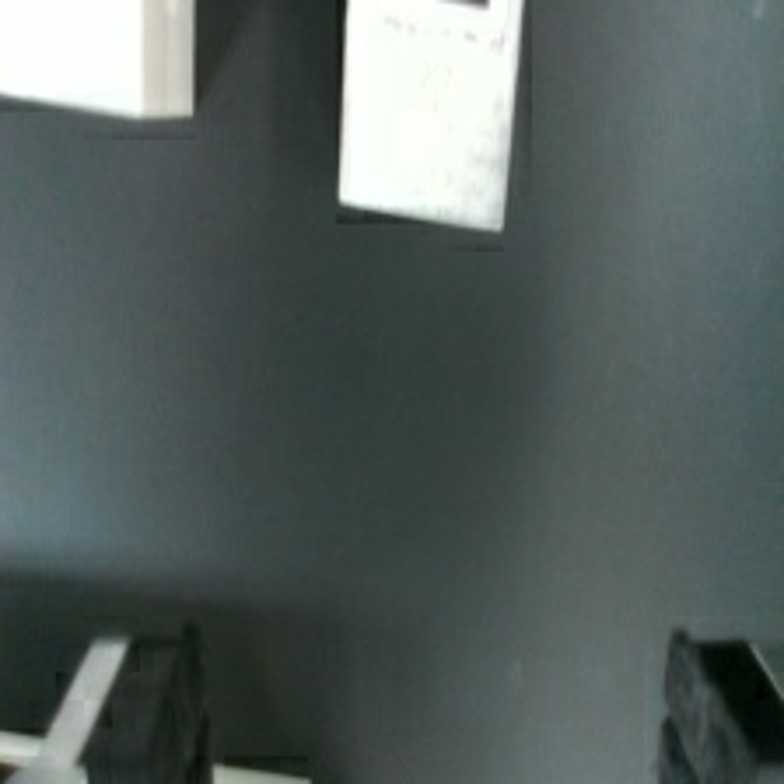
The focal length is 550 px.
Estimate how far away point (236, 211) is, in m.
0.128
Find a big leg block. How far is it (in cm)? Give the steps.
Location: (432, 113)
Edges: (340, 109), (511, 117)
Size in pixels = sqrt((511 - 340)^2 + (117 - 109)^2) = 171 px
Real size: about 3.0 cm
Depth = focal length * real size / size in pixels = 550 * 3.0 / 171 = 9.6 cm
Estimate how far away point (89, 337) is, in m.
0.131
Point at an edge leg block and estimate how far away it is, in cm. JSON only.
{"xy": [89, 54], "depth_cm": 9.3}
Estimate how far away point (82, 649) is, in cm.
14.3
